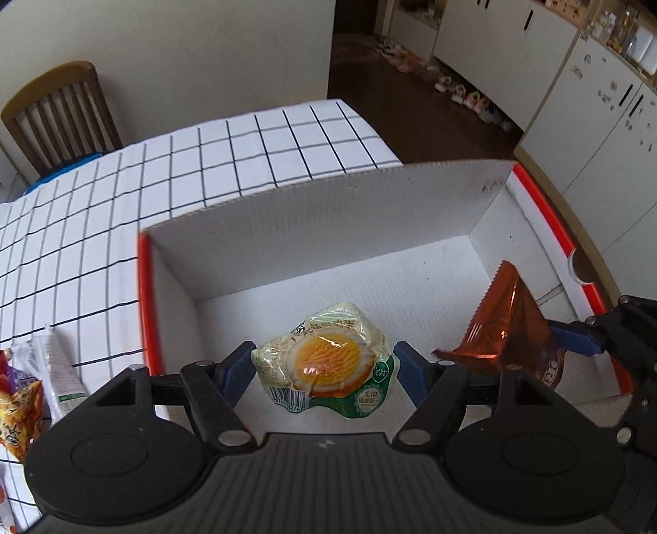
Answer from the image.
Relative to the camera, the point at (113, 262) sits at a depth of 261 millimetres.
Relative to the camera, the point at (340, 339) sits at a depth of 138 millimetres.
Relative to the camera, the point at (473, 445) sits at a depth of 53 millimetres.
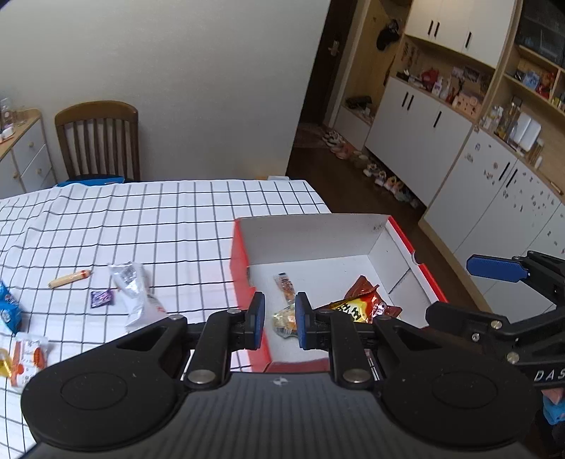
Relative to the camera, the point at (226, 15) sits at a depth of 791 millimetres.
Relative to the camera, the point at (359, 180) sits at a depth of 2348 millimetres.
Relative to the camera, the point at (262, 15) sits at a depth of 833 millimetres.
